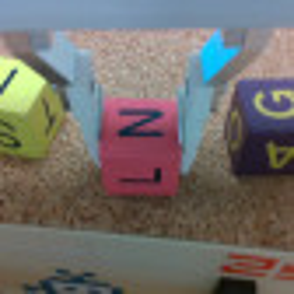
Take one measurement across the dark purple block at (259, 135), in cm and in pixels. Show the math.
Real span ≈ 4.3 cm
Endpoints: (259, 82), (259, 173)
Apparent span = 173 - 82 = 91 px
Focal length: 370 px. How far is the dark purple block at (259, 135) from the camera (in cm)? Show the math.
Depth = focal length × real span / apparent span = 370 × 4.3 / 91 = 17.5 cm
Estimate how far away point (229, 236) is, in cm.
16.9
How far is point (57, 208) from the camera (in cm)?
17.6
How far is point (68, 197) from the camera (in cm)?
18.0
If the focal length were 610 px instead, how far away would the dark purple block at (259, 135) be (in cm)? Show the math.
Depth = focal length × real span / apparent span = 610 × 4.3 / 91 = 28.8 cm
